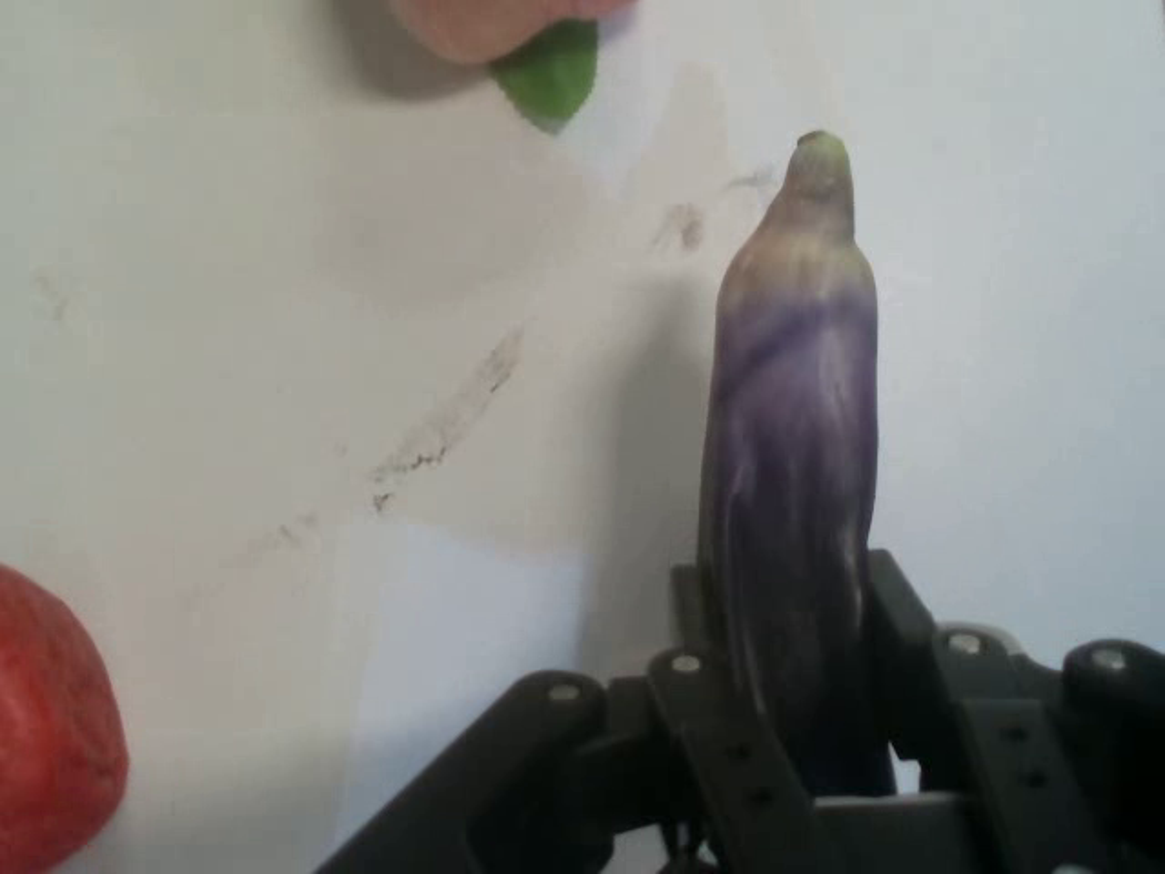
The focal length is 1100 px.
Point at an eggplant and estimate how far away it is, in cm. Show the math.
Pixel: (792, 457)
Opposite edges: (704, 468), (876, 462)
Span in the image = sqrt((876 - 704)^2 + (468 - 462)^2) = 172 px
Real span: about 2.6 cm
Depth = focal length * real span / span in the image = 1100 * 2.6 / 172 = 16.6 cm
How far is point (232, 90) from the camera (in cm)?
24.9
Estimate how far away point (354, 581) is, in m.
0.24
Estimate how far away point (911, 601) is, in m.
0.16
